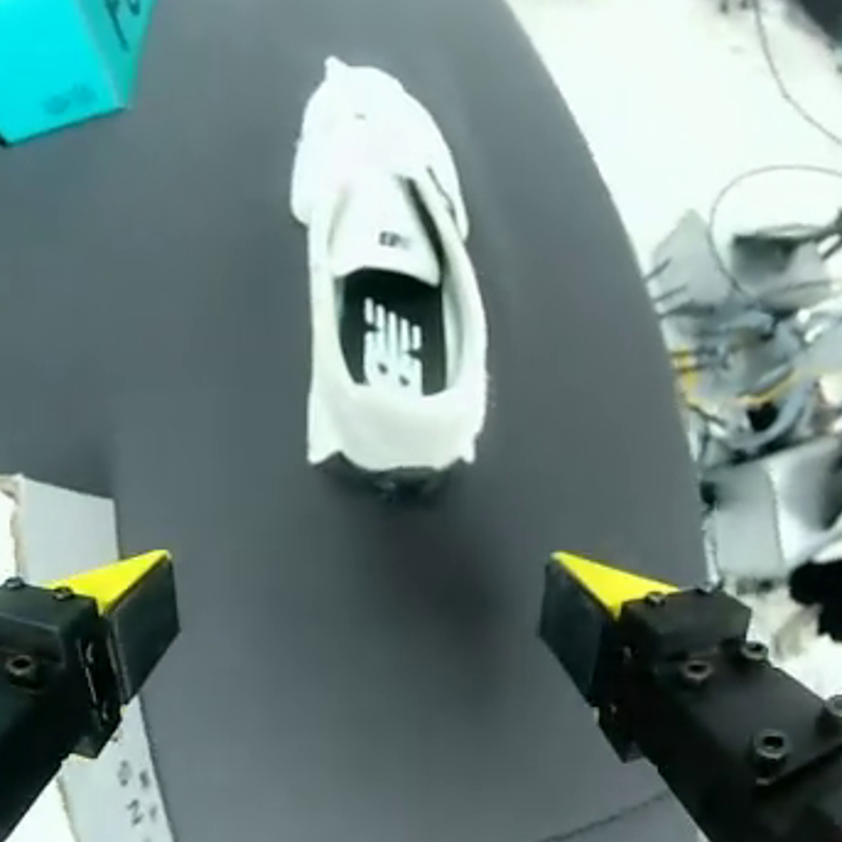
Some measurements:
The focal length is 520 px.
the tongue width - 4.7 centimetres.
